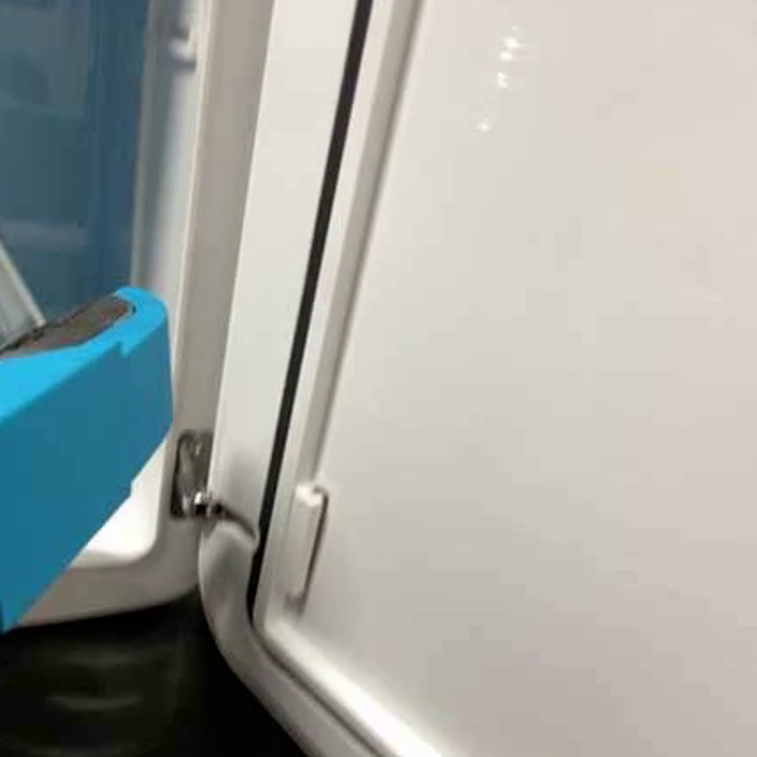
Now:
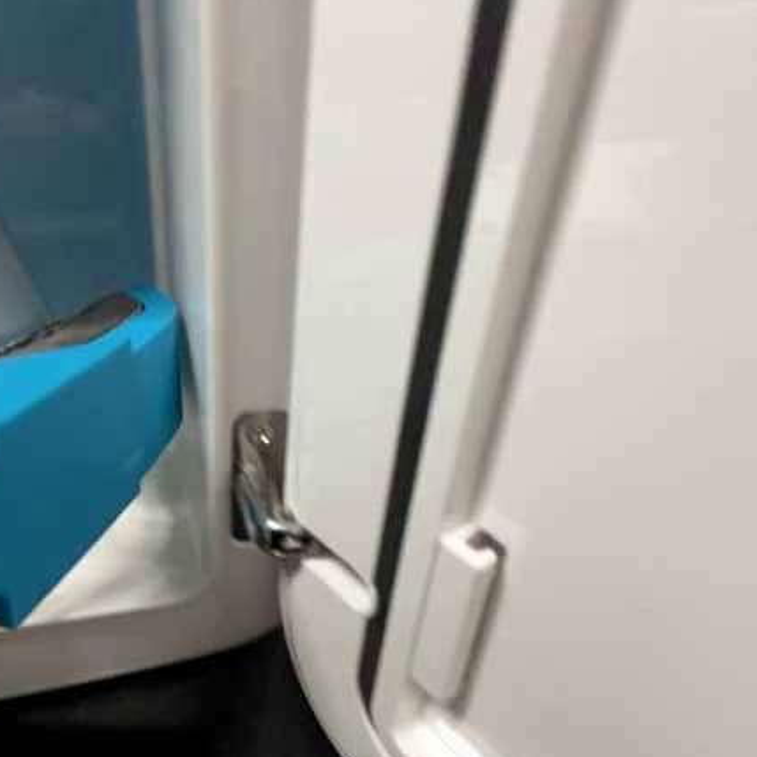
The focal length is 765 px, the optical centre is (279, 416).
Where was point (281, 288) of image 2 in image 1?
[215, 353]
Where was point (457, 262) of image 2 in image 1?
[305, 339]
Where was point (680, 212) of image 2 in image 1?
[391, 322]
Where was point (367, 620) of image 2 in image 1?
[253, 555]
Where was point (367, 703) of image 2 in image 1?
[251, 613]
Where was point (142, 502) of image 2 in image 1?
hidden
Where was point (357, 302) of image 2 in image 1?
[256, 360]
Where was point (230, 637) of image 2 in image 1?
[161, 594]
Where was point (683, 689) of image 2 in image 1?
[404, 556]
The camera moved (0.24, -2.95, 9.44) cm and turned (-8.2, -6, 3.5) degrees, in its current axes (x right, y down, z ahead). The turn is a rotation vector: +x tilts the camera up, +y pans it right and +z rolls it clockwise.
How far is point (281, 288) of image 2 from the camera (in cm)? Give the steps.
In image 1: (215, 353)
Lens distortion: small
With the camera's turn undone = (215, 353) rotated by (8.2, 6, -3.5) degrees = (288, 243)
Shift in y = 243 - 288 = -45 px
Pixels from centre = 243 - 416 = -173 px
Depth = (focal length * move down - pixels from centre * move ahead) / shift = (765 * (-2.95) - (-173) * 9.44) / (-45) = (-2256.75 - (-1633.12)) / (-45) = -623.63 / (-45) = 13.9 cm
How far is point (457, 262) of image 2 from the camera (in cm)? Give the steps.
In image 1: (305, 339)
Lens distortion: small
With the camera's turn undone = (305, 339) rotated by (8.2, 6, -3.5) degrees = (379, 221)
Shift in x = 379 - 457 = -78 px
Pixels from centre = 379 - 279 = 100 px
Depth = (focal length * move right - pixels from centre * move ahead) / shift = (765 * 0.24 - 100 * 9.44) / (-78) = (183.6 - 944) / (-78) = -760.4 / (-78) = 9.7 cm
